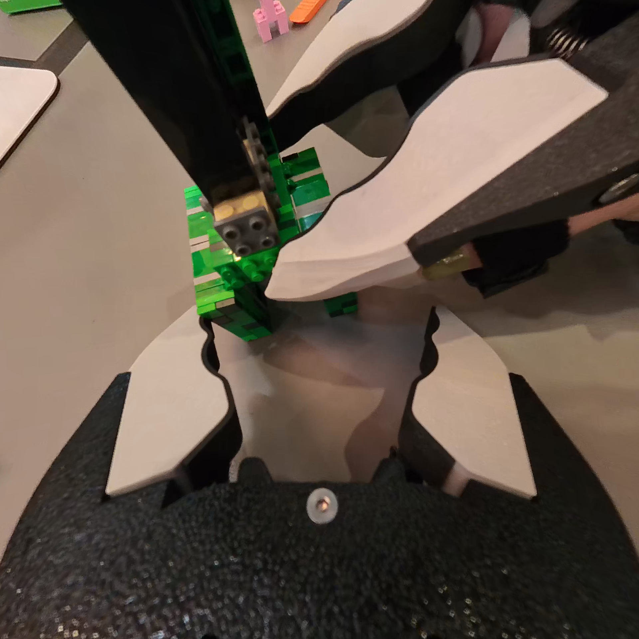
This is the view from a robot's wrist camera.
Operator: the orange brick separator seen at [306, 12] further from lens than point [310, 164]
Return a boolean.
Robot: true
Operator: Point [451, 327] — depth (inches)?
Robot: 4.1
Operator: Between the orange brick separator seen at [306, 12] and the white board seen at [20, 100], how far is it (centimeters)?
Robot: 27.7
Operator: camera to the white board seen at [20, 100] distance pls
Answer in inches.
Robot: 10.0
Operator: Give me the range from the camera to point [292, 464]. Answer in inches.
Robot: 5.1
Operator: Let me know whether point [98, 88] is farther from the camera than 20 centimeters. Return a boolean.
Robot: true
